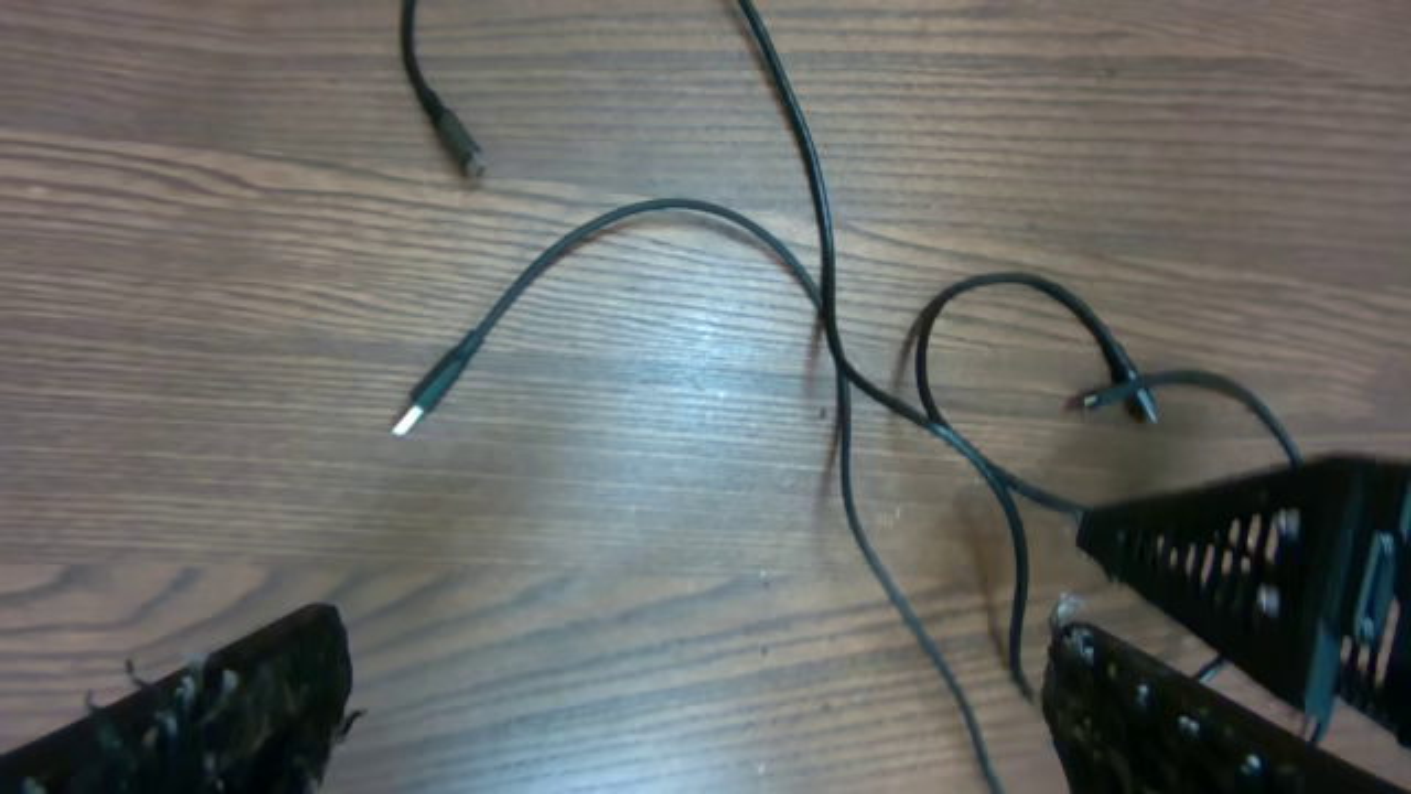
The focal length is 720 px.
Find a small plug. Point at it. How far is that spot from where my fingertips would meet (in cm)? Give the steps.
Where the fingertips would meet: pixel (701, 651), depth ≈ 9.5 cm
Small plug: pixel (437, 382), depth ≈ 28.0 cm
Ahead = object depth - fingertip depth = 28.0 - 9.5 = 18.5 cm
Right of the fingertips ≈ -10.5 cm
Down from the fingertips ≈ -4.0 cm
Straight-line distance = √(ahead² + right² + down²) = √(18.5² + (-10.5)² + (-4.0)²) = 21.6 cm
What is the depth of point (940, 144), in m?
0.344
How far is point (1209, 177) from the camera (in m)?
0.374
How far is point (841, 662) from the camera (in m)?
0.319
